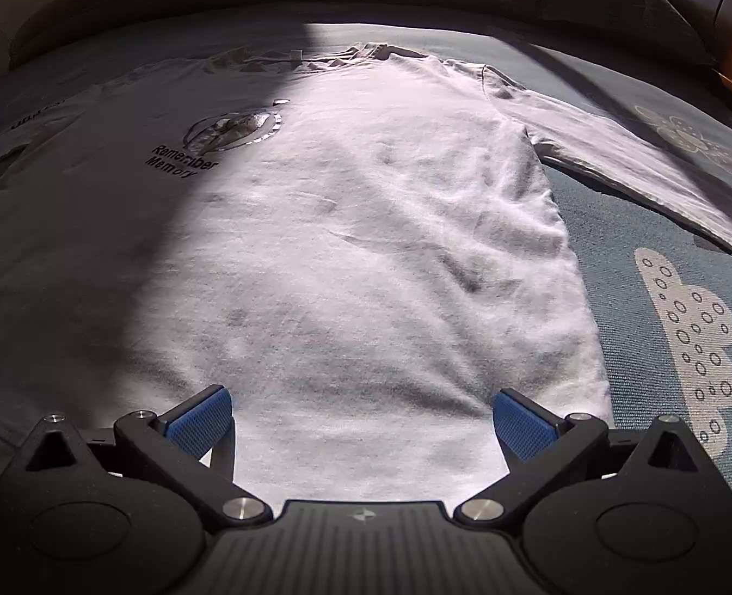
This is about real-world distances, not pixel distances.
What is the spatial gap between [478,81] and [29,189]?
1.408 ft

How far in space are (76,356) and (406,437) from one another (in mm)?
154

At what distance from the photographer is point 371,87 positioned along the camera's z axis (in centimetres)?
34.4

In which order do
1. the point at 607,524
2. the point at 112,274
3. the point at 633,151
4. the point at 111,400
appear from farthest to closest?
the point at 633,151 > the point at 112,274 > the point at 111,400 > the point at 607,524

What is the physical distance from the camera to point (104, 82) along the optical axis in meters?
0.409

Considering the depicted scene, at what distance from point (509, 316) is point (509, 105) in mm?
246

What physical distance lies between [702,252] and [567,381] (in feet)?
0.569

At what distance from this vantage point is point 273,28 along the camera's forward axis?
21.31 inches

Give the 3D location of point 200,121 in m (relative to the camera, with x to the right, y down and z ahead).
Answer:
(-0.141, -0.150, 0.303)

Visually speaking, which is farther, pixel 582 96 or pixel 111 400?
pixel 582 96

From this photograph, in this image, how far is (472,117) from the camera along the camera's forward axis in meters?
0.296

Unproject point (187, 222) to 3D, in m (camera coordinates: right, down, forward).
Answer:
(-0.101, -0.042, 0.212)

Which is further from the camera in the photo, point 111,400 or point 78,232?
point 78,232

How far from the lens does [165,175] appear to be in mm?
246

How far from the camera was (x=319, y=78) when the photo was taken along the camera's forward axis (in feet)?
1.199

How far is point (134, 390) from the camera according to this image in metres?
0.147

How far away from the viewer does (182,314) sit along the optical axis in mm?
173

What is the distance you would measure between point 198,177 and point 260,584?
25.1 cm

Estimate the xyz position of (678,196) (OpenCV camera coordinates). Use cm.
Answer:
(25.3, -8.1, 24.9)

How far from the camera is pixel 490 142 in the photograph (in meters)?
0.275

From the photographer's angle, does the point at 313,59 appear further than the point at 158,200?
Yes

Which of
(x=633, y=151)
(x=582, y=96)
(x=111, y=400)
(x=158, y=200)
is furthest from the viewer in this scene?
(x=582, y=96)

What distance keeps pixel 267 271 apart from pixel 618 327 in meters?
0.175
